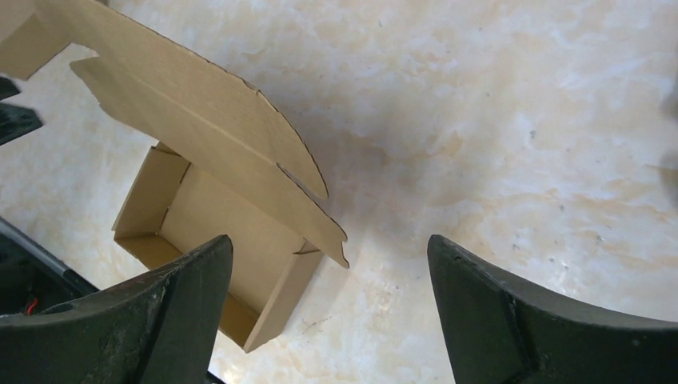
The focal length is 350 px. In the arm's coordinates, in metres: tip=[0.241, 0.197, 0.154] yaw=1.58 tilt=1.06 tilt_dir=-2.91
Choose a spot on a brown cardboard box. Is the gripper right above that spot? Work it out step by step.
Brown cardboard box: at (213, 188)
Where the gripper would land: (397, 243)
Offset right in the picture ≈ -0.185 m
Offset up in the picture ≈ 0.057 m
Picture right, in the arm's axes = (cos(yaw), sin(yaw)) = (cos(1.58), sin(1.58)) = (-0.009, 1.000)
Picture up, in the arm's axes = (-sin(yaw), cos(yaw)) = (-1.000, -0.009)
Move = offset right * picture right + offset up * picture up = -0.185 * (-0.009, 1.000) + 0.057 * (-1.000, -0.009) = (-0.055, -0.186) m
New position = tip + move = (0.241, 0.197) + (-0.055, -0.186) = (0.186, 0.011) m
Distance to move = sqrt((-0.055)^2 + (-0.186)^2) = 0.194 m
Lined up (within 0.02 m)? 0.194 >= 0.02, so no
